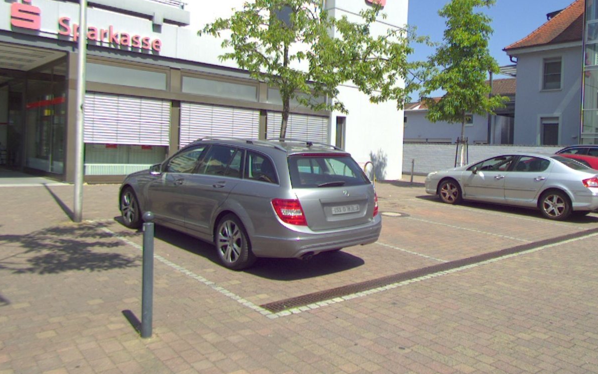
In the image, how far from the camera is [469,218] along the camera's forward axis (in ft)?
33.8

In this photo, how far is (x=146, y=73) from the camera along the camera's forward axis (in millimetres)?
14048

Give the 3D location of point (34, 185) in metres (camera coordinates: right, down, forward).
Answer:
(-6.22, -0.06, 12.08)

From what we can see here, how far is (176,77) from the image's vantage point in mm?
14514

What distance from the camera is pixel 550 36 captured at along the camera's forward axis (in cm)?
2542

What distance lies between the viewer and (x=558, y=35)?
24984 mm

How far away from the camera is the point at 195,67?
14.9 meters

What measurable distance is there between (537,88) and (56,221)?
25507 millimetres

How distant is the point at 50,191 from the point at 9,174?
5.59 m

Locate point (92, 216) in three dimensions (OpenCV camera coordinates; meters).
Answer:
(-3.41, 0.46, 8.46)

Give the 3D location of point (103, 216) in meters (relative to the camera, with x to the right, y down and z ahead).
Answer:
(-3.26, 0.46, 8.53)

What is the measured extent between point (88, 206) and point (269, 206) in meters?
5.52

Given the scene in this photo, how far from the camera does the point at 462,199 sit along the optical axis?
1300cm

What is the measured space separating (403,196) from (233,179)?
339 inches

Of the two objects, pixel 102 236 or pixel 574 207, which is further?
pixel 574 207

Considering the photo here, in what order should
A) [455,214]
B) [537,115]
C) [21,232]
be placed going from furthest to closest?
[537,115] → [455,214] → [21,232]

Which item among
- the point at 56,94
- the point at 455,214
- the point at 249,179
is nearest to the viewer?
the point at 249,179

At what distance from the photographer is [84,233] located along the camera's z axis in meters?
7.20

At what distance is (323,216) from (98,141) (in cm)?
972

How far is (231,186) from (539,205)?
8.28 metres

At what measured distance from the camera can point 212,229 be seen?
19.9ft

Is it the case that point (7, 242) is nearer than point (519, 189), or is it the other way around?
point (7, 242)

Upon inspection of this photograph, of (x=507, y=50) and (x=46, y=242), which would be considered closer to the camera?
(x=46, y=242)
